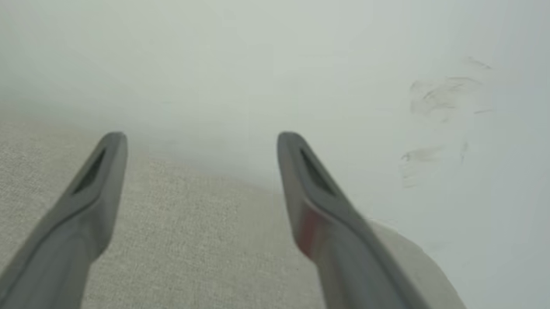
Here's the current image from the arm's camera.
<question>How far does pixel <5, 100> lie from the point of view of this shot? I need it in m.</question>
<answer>Maybe 0.523 metres.</answer>
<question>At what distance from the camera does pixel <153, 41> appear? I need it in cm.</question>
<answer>Close to 48.4 centimetres.</answer>
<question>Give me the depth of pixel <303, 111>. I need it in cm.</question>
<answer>Approximately 54.3 centimetres.</answer>
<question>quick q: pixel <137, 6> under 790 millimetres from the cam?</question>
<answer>Yes</answer>
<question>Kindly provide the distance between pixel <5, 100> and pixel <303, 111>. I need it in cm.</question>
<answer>Just about 45.7 centimetres.</answer>
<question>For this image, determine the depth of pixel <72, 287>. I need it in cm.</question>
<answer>Estimated at 7.0 centimetres.</answer>
